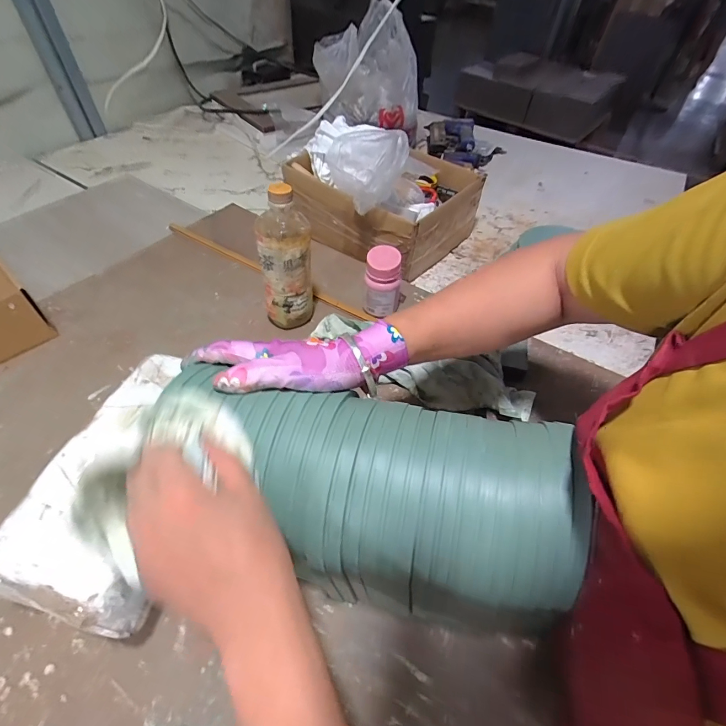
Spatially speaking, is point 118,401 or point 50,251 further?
point 50,251

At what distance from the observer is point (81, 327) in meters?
0.56

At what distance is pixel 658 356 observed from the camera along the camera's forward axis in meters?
0.24

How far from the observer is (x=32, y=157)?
925mm

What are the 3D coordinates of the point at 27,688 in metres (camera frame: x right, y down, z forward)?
(-0.276, 0.268, 0.309)

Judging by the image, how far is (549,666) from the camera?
0.33m

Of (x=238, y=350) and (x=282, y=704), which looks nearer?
(x=282, y=704)

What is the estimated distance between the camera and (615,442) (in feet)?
0.77

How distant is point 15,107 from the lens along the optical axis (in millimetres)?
912

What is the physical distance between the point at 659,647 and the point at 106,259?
884 mm

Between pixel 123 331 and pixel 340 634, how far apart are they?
1.633 ft

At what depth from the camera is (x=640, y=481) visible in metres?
0.21

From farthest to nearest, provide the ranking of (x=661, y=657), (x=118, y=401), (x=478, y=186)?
(x=478, y=186) > (x=118, y=401) > (x=661, y=657)

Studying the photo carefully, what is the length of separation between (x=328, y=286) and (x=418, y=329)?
372 millimetres

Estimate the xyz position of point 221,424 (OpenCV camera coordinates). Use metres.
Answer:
(-0.101, 0.044, 0.268)

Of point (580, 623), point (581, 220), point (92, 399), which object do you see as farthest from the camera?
point (581, 220)

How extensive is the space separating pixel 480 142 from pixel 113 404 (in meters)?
1.19

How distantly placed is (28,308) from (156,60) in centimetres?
95.5

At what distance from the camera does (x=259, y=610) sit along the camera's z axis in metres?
0.20

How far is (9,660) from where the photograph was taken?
1.047 feet

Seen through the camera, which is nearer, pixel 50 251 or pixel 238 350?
pixel 238 350

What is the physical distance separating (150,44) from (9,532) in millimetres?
1269

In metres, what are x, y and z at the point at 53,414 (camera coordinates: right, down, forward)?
(-0.389, 0.064, 0.472)
